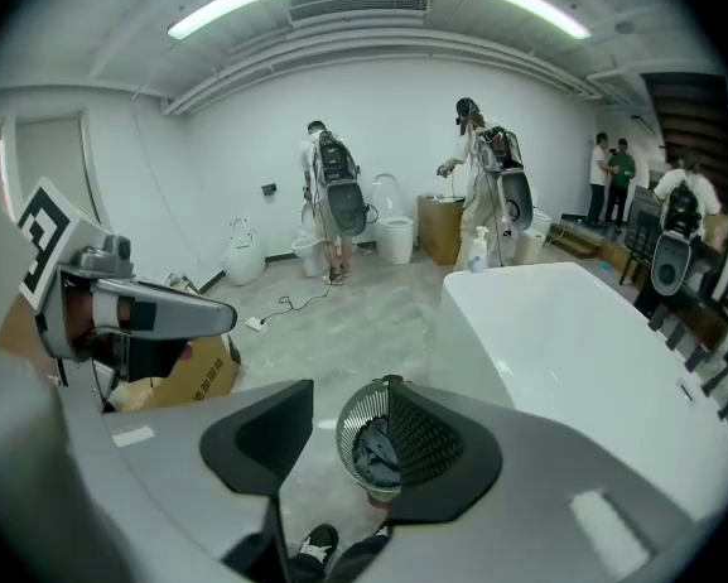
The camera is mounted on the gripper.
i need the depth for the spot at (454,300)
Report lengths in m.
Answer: That's 0.55 metres.
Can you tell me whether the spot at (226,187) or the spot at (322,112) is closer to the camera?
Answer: The spot at (322,112) is the nearer one.
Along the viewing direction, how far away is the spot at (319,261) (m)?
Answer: Roughly 1.97 metres from the viewpoint.
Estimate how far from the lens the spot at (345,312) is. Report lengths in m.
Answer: 1.45 metres, roughly.
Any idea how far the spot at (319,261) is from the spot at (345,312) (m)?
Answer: roughly 0.77 metres
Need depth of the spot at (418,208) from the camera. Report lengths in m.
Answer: The spot at (418,208) sits about 2.26 metres away.
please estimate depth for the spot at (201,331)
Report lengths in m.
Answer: Somewhere near 0.12 metres.
